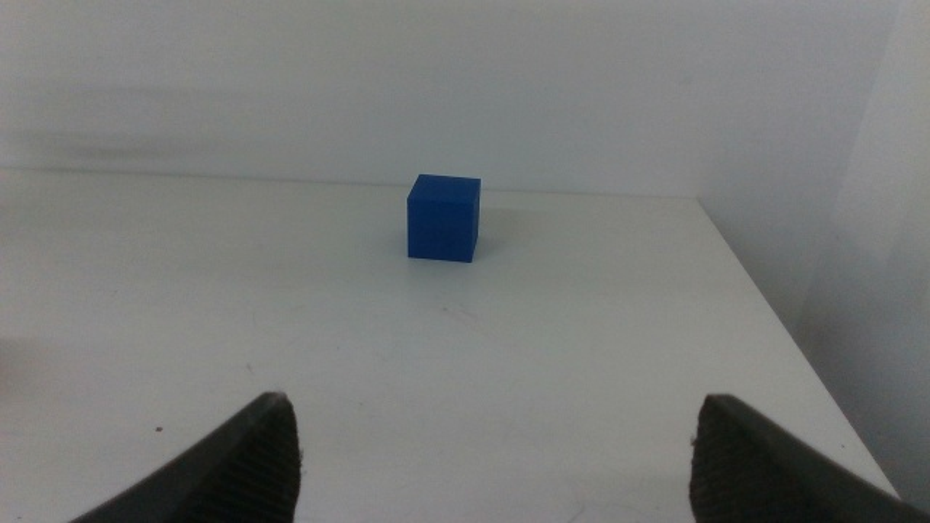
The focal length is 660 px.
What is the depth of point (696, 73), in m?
0.586
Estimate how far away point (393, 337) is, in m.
0.421
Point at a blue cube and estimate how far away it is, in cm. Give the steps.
Position in the image: (443, 196)
Edge pixels: (439, 260), (446, 176)
Size in the image = √((446 - 439)² + (260 - 176)²) = 84 px
Actual size ≈ 6.7 cm
Depth = focal length · actual size / size in the image = 660 · 6.7 / 84 = 52.6 cm
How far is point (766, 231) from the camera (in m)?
0.658
